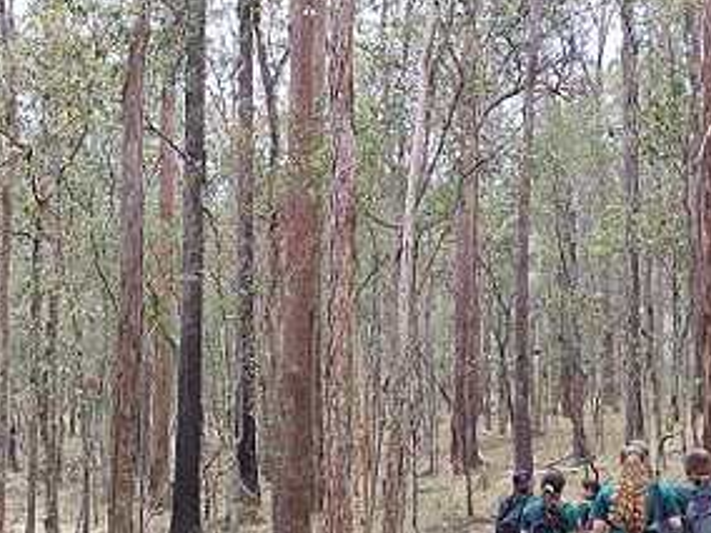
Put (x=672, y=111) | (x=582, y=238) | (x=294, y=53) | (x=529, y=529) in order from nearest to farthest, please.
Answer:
(x=529, y=529), (x=294, y=53), (x=672, y=111), (x=582, y=238)

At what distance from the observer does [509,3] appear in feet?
29.9

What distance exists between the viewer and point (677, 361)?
16433 millimetres

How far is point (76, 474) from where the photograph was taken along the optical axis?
27862mm

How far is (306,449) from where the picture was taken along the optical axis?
1093 centimetres

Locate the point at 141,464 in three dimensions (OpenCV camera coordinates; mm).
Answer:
(-4841, 4470, 20956)

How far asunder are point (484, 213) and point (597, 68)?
563cm

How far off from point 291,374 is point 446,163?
3.51 m

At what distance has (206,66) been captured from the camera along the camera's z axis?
15.6m

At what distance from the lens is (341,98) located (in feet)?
19.0

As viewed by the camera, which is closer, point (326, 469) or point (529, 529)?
point (326, 469)

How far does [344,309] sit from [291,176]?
5042 mm

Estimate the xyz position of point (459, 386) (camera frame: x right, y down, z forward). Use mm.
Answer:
(2184, 2539, 19793)

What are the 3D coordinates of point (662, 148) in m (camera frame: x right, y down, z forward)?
(4.43, -1.69, 13.84)

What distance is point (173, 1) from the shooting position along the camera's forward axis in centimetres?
1308

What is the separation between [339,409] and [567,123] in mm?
19146

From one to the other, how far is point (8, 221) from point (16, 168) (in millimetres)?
777

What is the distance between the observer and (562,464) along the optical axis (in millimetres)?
19989

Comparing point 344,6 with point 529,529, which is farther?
point 529,529

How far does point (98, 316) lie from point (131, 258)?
13839 millimetres

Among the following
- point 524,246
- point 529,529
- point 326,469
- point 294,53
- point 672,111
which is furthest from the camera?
point 524,246

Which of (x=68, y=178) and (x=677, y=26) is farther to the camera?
(x=677, y=26)

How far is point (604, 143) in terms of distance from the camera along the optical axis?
24.4m
